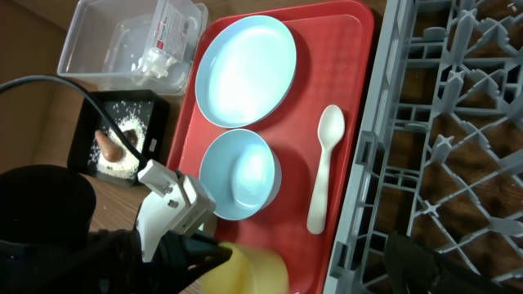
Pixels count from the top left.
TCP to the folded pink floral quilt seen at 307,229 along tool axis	not in view
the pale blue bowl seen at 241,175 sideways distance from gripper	left by 2.8 cm
